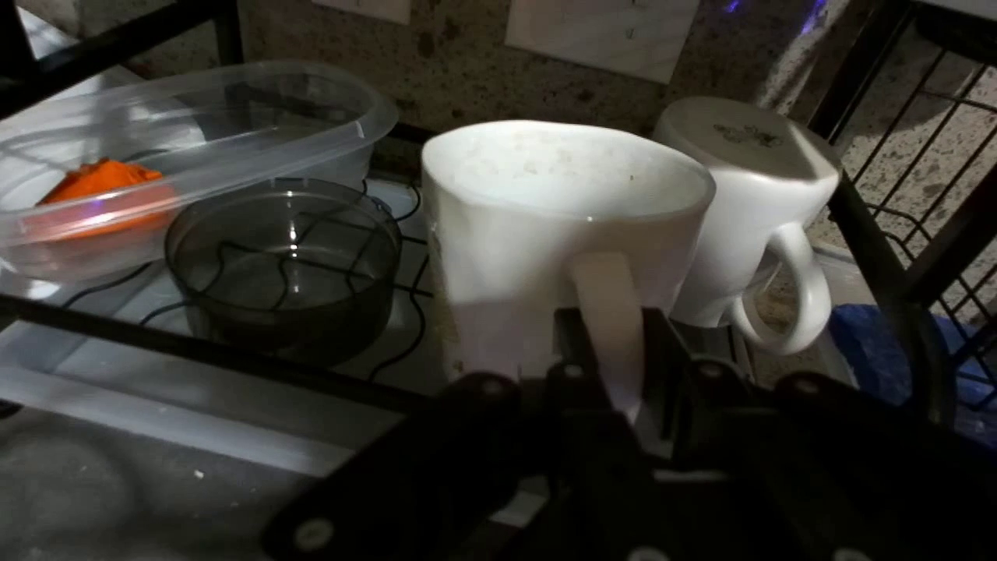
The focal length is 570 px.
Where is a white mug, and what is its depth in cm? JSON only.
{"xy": [773, 166], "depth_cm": 27.9}
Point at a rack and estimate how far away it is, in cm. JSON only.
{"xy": [908, 285], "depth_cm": 23.6}
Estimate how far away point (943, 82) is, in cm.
34.9
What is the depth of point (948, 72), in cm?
34.4
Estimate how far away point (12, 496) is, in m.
0.250
